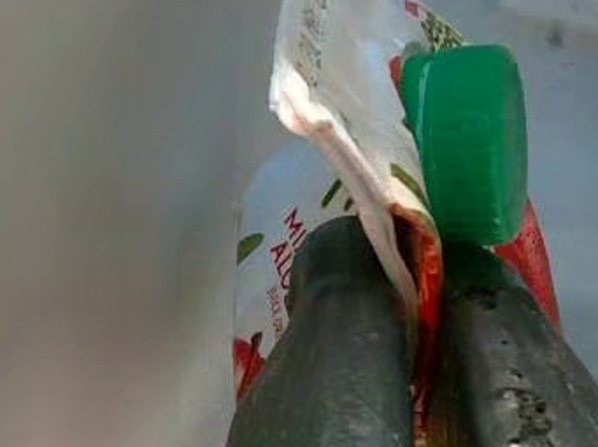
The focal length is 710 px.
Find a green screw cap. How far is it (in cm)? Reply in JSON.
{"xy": [463, 93], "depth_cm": 9.1}
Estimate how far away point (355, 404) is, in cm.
6.2
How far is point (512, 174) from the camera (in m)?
0.094
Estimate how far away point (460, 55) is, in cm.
9.6
